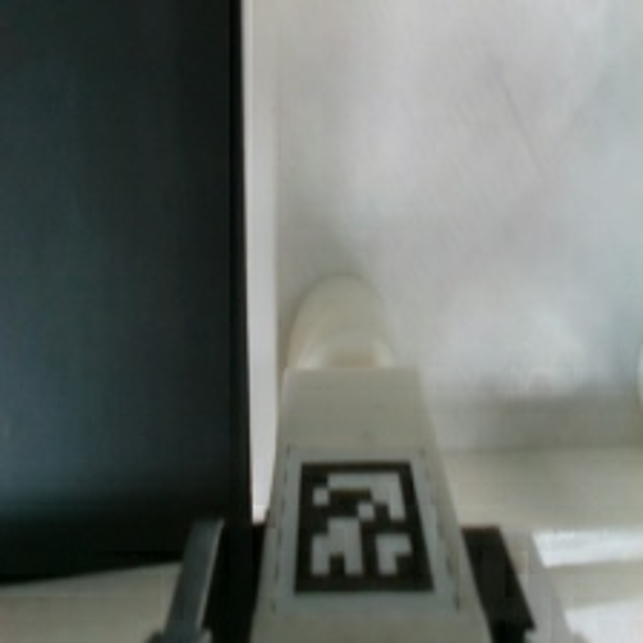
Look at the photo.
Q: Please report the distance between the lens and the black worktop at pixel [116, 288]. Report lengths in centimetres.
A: 13.5 cm.
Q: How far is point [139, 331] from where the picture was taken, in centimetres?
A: 13.8 cm.
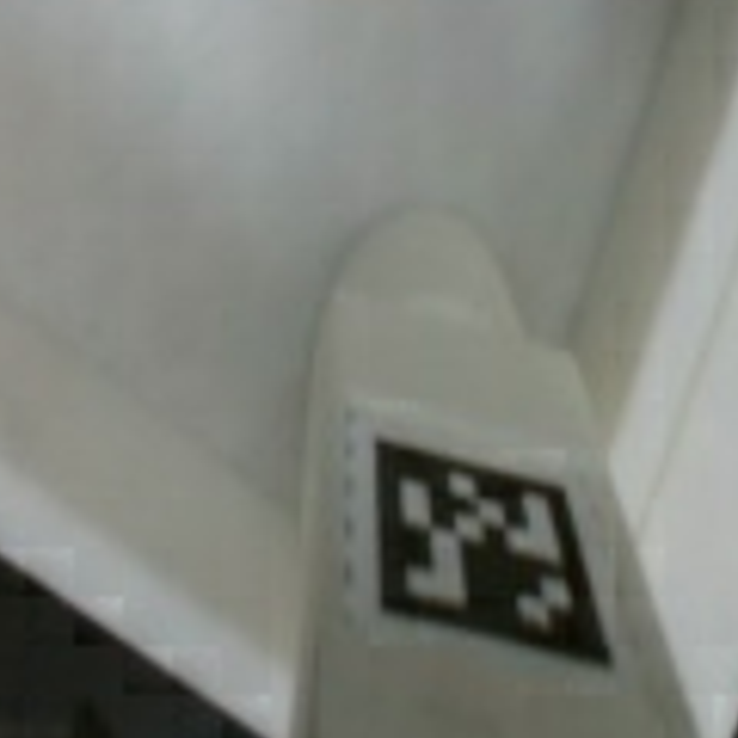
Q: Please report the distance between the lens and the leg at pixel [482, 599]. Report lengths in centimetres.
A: 8.3 cm.
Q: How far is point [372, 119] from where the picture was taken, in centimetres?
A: 14.2 cm.
